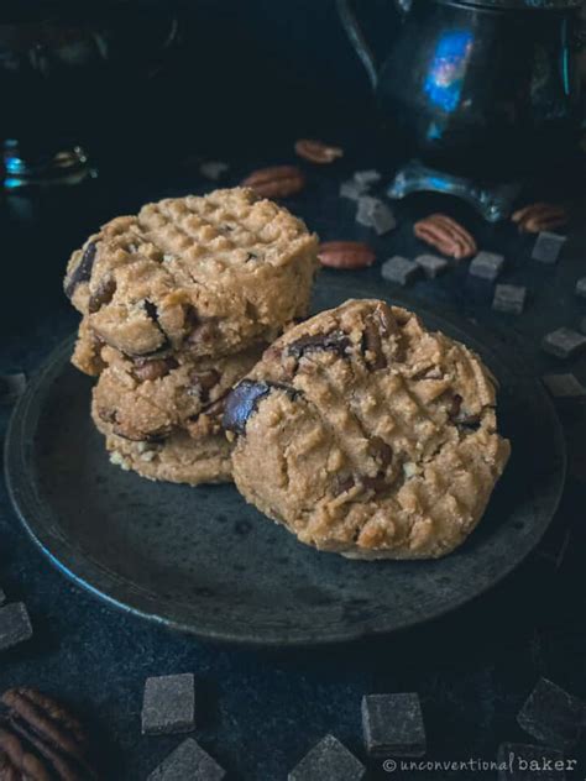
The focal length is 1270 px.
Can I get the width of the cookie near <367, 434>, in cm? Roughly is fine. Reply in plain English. 7 centimetres wide.
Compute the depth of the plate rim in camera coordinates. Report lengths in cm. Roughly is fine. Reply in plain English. The depth is 29 centimetres.
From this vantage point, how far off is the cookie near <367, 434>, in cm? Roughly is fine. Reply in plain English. About 31 centimetres.
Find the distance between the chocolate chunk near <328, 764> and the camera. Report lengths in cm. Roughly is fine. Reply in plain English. Close to 29 centimetres.
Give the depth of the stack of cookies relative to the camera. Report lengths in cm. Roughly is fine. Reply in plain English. 31 centimetres or so.
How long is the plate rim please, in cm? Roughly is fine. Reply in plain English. It's about 13 centimetres long.
